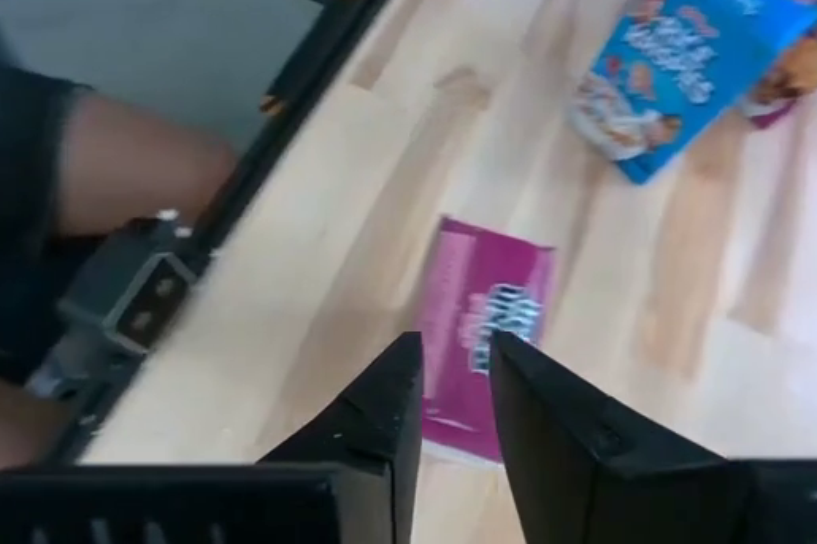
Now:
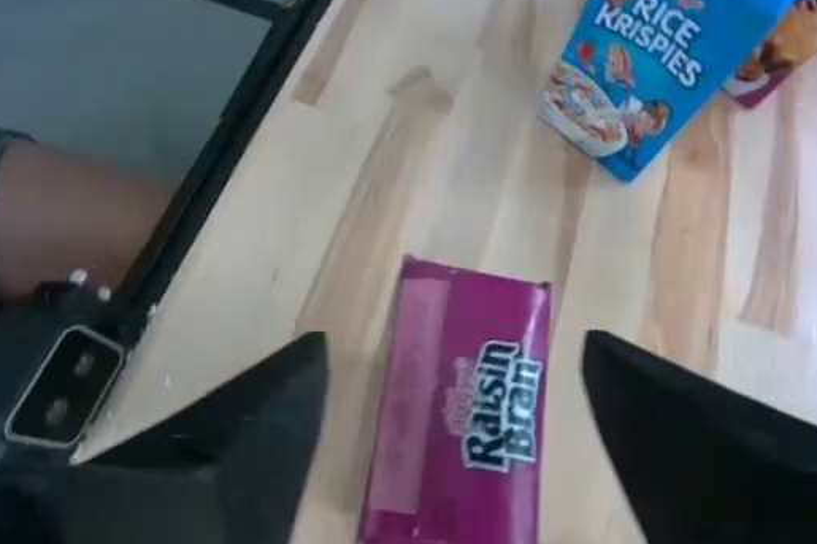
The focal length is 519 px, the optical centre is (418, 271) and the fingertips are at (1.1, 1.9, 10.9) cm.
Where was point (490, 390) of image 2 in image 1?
[496, 319]
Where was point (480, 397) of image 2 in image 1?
[488, 323]
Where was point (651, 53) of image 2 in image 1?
[670, 71]
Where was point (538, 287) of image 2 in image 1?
[544, 251]
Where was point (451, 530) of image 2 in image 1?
[456, 413]
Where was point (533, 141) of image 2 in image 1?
[559, 141]
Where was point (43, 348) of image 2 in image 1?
[140, 267]
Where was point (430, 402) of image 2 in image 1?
[450, 323]
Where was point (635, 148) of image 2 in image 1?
[649, 154]
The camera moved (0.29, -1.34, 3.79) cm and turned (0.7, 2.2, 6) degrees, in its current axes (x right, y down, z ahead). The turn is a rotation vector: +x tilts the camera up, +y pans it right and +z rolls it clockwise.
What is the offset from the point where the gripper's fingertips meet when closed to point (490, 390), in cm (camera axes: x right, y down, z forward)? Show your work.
In image 1: (496, 319)
Lens distortion: small
With the camera's turn undone = (496, 319) rotated by (-0.7, -2.2, -6) degrees = (481, 318)
Disparity in y = 318 - 390 = -72 px
Pixels from centre = 318 - 271 = 47 px
Depth = (focal length * move down - pixels from centre * move ahead) / disparity = (519 * (-1.34) - 47 * 3.79) / (-72) = (-695.46 - 178.13) / (-72) = -873.59 / (-72) = 12.1 cm
Right of the camera = (x - centre x) * depth / focal length = (490 - 418) * 12.1 / 519 = 1.7 cm
Down from the camera = (y - centre y) * depth / focal length = (390 - 271) * 12.1 / 519 = 2.8 cm
Offset = (right, down, depth) - fingertips = (1.7, 2.8, 12.1) - (1.1, 1.9, 10.9) = (0.6, 0.9, 1.2) cm
Is that point where the fingertips would close? maybe
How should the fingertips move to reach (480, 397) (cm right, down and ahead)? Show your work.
In image 1: (488, 323)
Lens distortion: small
With the camera's turn undone = (488, 323) rotated by (-0.7, -2.2, -6) degrees = (473, 323)
Disparity in y = 323 - 397 = -74 px
Pixels from centre = 323 - 271 = 52 px
Depth = (focal length * move down - pixels from centre * move ahead) / disparity = (519 * (-1.34) - 52 * 3.79) / (-74) = (-695.46 - 197.08) / (-74) = -892.54 / (-74) = 12.1 cm
Right of the camera = (x - centre x) * depth / focal length = (480 - 418) * 12.1 / 519 = 1.4 cm
Down from the camera = (y - centre y) * depth / focal length = (397 - 271) * 12.1 / 519 = 2.9 cm
Offset = (right, down, depth) - fingertips = (1.4, 2.9, 12.1) - (1.1, 1.9, 10.9) = (0.3, 1.0, 1.2) cm
Is that point where the fingertips would close? maybe
